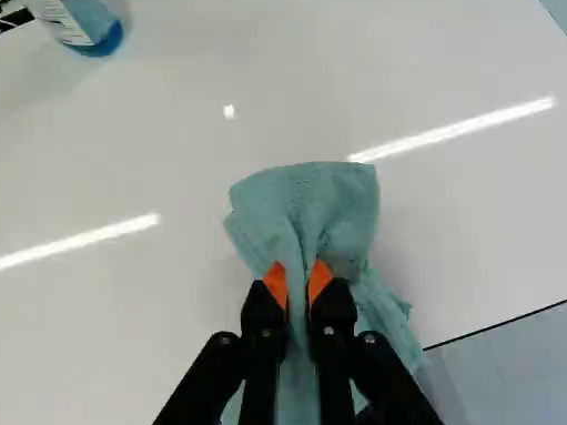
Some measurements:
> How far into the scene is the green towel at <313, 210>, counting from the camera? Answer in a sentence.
The green towel at <313, 210> has a depth from the camera of 156 mm.
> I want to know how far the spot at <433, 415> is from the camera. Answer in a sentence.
The z-distance from the camera to the spot at <433, 415> is 86 mm.
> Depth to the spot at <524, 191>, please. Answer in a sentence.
The distance between the lens and the spot at <524, 191> is 262 mm.
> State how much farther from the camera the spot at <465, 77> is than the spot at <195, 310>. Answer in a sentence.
The extra depth of the spot at <465, 77> over the spot at <195, 310> is 41 mm.
